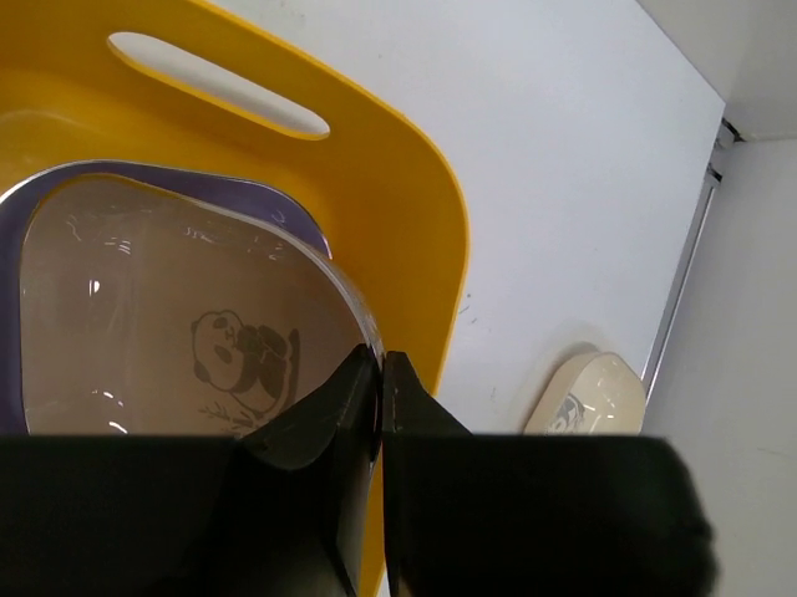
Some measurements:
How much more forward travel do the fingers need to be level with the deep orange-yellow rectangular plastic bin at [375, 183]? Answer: About 105 millimeters
